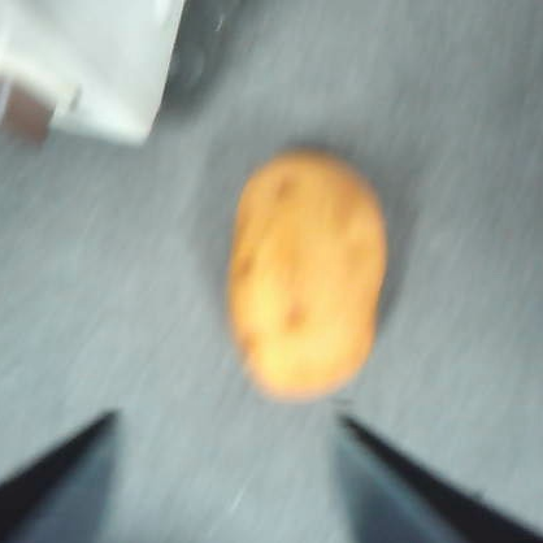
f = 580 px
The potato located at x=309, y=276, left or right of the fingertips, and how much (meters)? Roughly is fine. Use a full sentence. For the fingers to line up with the potato located at x=309, y=276, the hand should shift 0.03 m right.
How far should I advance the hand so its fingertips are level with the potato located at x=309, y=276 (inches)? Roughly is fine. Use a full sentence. The forward offset of the potato located at x=309, y=276 from the gripper's fingertips along the tool axis is 4 in.
